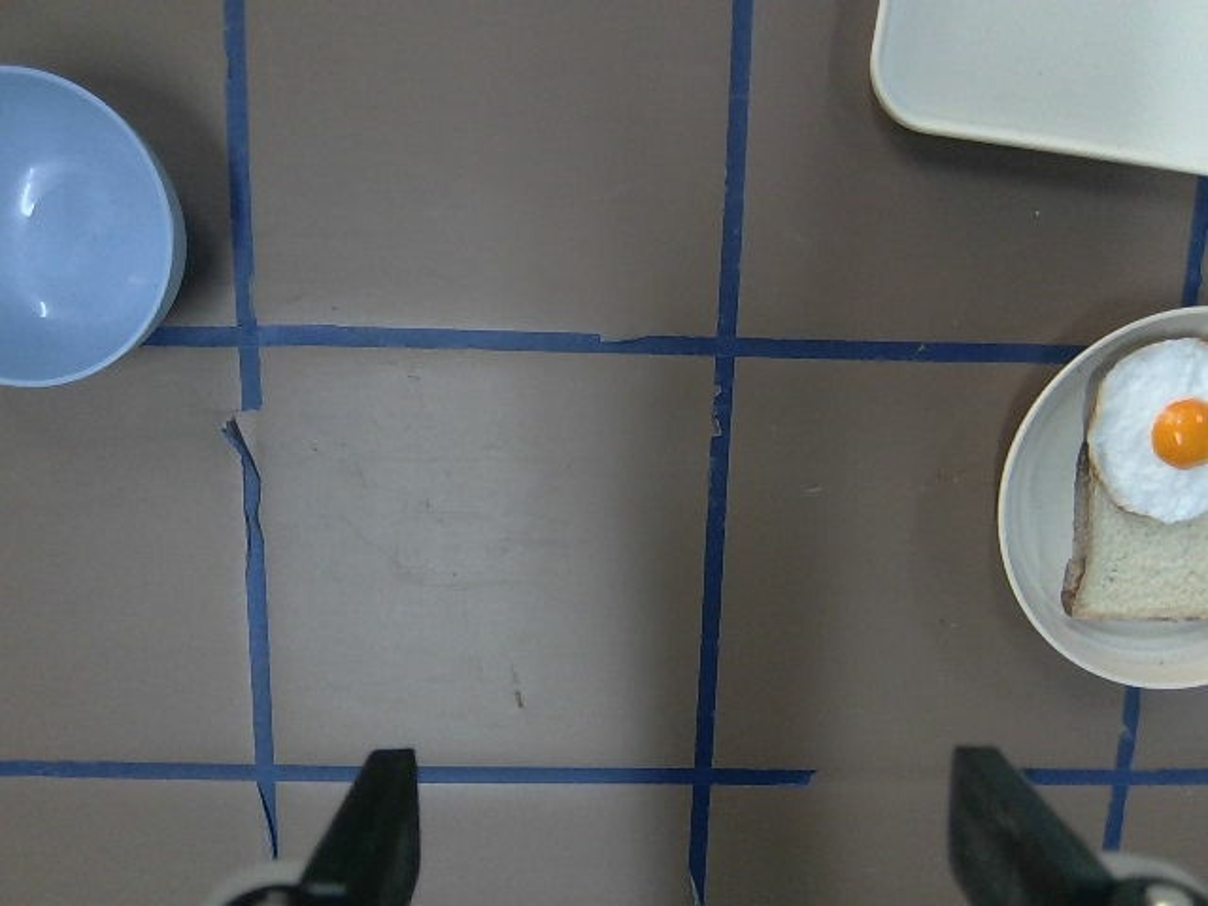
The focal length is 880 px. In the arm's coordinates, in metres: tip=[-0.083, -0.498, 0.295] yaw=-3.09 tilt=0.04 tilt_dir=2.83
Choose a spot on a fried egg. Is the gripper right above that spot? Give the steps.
Fried egg: pixel (1146, 435)
Spot straight below the gripper: (614, 493)
Gap right in the picture ≈ 0.265 m
Gap up in the picture ≈ 0.027 m
Picture right, in the arm's axes = (cos(yaw), sin(yaw)) = (cos(-3.09), sin(-3.09)) = (-0.999, -0.052)
Picture up, in the arm's axes = (-sin(yaw), cos(yaw)) = (0.052, -0.999)
Move = gap right · picture right + gap up · picture up = 0.265 · (-0.999, -0.052) + 0.027 · (0.052, -0.999) = (-0.263, -0.041) m
Target = tip + move = (-0.083, -0.498) + (-0.263, -0.041) = (-0.346, -0.539) m
Distance to move = √((-0.263)² + (-0.041)²) = 0.266 m
Lined up (within 0.02 m)? 0.266 ≥ 0.02, so no
